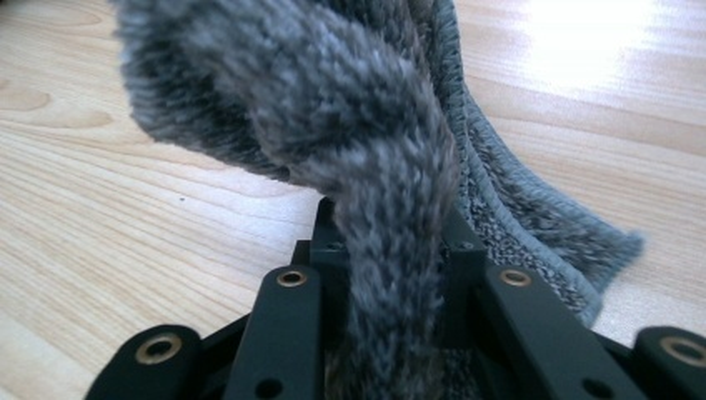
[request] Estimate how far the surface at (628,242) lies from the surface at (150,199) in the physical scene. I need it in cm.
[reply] 17.7 centimetres
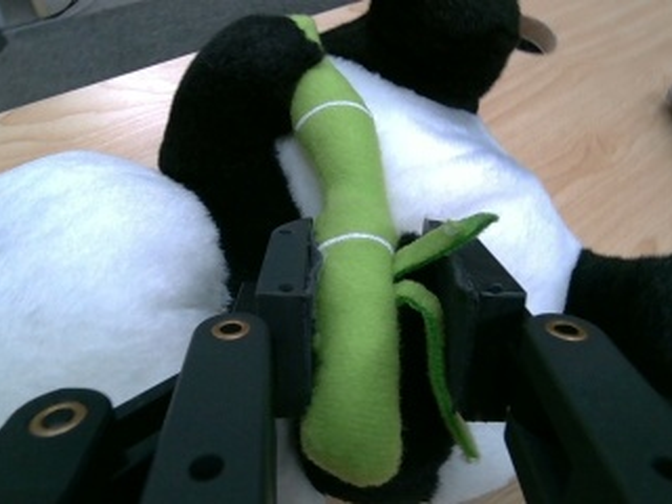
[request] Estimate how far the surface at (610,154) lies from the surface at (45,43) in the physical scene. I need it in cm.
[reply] 137.5 centimetres
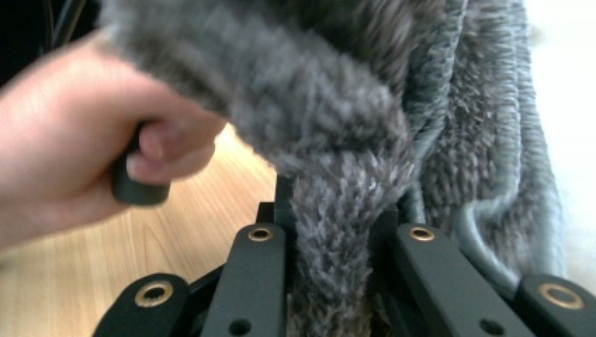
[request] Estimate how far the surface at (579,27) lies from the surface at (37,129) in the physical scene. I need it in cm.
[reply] 47.8 centimetres
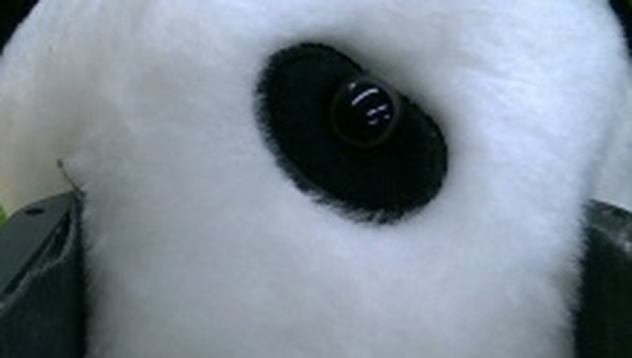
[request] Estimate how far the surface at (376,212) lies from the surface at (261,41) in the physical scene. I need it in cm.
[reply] 3.1 centimetres
